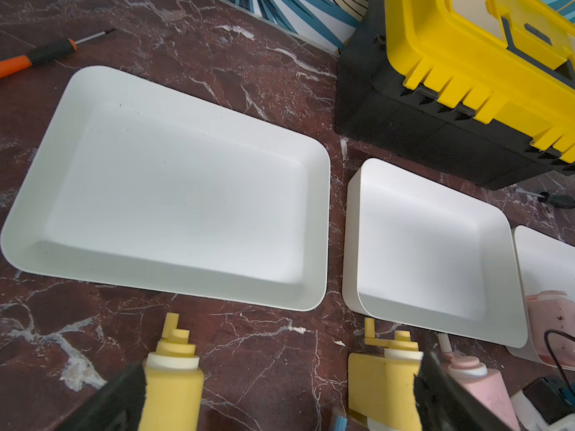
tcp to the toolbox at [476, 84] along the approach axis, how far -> Estimated 250 millimeters.
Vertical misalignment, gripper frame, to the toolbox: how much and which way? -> I'd say 72 millimeters up.
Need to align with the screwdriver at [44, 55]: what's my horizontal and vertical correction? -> It needs 236 millimeters left and 97 millimeters up.
